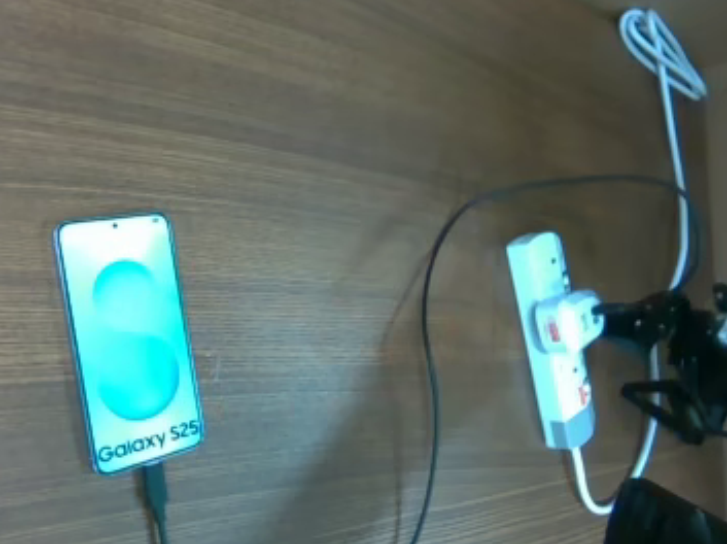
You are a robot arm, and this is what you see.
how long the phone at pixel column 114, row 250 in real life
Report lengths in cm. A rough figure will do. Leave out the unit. 14
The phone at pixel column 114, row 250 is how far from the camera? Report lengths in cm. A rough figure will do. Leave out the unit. 38
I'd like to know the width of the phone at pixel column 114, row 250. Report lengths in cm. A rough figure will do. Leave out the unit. 7
